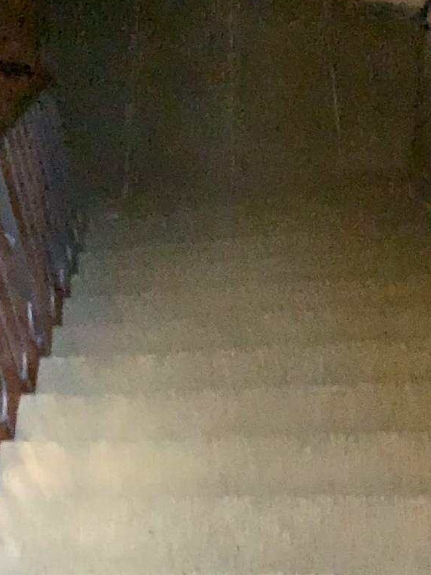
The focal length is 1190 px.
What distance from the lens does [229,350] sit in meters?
3.81

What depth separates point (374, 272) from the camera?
4.40 m

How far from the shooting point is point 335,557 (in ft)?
8.44

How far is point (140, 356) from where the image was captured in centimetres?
383

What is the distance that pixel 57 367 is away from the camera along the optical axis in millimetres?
3789

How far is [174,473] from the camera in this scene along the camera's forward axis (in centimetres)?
302
